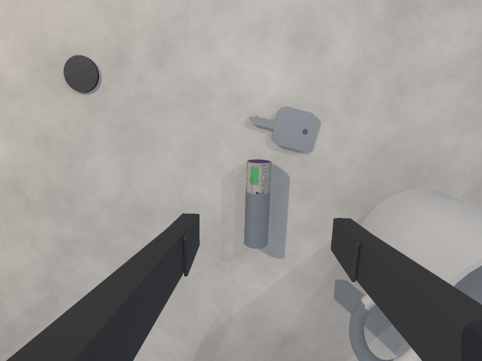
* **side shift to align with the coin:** 13.0 cm to the left
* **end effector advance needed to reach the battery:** 6.7 cm
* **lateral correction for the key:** 2.2 cm to the right
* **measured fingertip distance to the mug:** 9.1 cm
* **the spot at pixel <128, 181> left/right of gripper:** left
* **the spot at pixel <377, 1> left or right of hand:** right
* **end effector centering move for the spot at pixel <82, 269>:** 15.2 cm to the left, then 7.5 cm down
